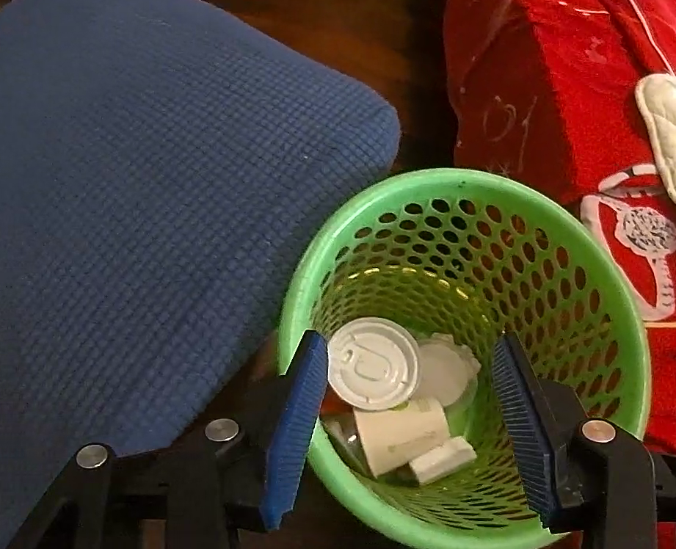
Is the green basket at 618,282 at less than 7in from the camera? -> No
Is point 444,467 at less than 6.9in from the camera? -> No
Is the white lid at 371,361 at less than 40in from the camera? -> Yes
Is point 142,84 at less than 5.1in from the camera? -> No
